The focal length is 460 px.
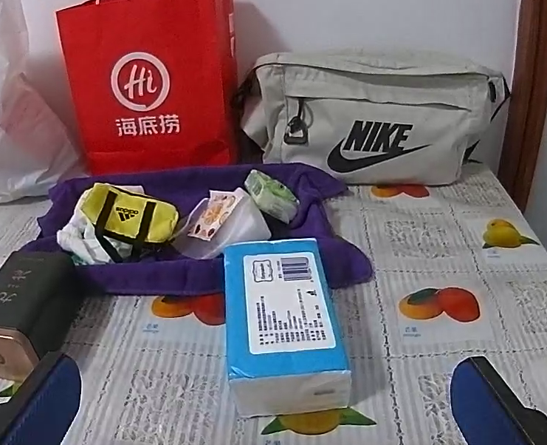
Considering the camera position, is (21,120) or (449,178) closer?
(21,120)

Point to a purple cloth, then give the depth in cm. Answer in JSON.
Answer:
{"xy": [182, 278], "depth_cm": 44.6}

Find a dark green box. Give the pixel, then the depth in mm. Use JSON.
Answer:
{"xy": [17, 318], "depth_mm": 342}

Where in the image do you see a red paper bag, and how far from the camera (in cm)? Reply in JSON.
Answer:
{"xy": [150, 81], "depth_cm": 58.4}

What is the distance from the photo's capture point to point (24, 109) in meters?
0.567

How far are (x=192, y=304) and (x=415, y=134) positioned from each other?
373 mm

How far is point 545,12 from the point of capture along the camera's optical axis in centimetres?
58.7

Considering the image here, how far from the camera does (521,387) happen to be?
339 mm

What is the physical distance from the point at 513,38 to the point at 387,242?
1.518ft

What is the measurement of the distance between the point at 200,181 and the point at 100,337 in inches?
10.87

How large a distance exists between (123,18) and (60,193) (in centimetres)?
25.3

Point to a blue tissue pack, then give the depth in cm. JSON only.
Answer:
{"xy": [283, 318], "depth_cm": 35.0}

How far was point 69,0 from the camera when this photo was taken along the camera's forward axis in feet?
2.046

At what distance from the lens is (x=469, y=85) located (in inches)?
23.34

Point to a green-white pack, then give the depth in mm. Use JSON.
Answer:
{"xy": [270, 194], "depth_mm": 519}

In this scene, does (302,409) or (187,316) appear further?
(187,316)

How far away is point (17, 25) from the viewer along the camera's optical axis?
517mm

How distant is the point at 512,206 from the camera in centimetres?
59.2

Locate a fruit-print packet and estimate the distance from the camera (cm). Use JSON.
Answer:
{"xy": [212, 217], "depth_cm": 50.7}

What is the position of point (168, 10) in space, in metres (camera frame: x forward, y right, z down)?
(0.533, -0.135, -0.274)

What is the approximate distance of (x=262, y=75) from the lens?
1.973 feet

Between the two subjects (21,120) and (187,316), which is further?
(21,120)

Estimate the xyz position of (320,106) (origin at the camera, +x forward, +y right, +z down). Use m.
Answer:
(0.594, 0.063, -0.156)
